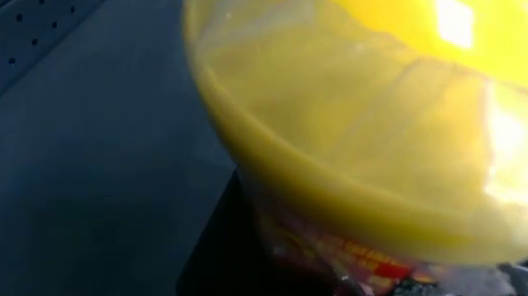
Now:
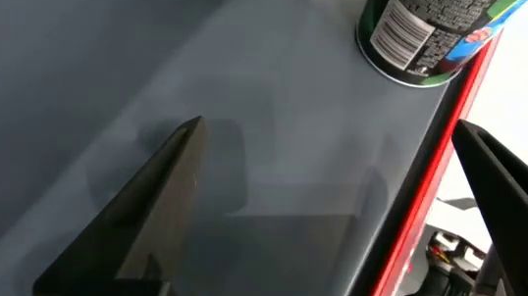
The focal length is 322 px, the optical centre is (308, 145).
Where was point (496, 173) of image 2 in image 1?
on the gripper
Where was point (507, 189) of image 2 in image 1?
on the gripper
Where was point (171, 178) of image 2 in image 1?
on the gripper
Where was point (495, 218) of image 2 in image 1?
on the gripper
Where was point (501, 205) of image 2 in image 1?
on the gripper
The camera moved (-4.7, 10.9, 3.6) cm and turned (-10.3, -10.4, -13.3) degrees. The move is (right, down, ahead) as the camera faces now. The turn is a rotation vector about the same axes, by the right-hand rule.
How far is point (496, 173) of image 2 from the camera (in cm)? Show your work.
Match in image 1: it moves with the camera, so can't triangulate
Depth ≈ 10.1 cm
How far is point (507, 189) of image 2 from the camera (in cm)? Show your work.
Match in image 1: it moves with the camera, so can't triangulate
Depth ≈ 9.5 cm
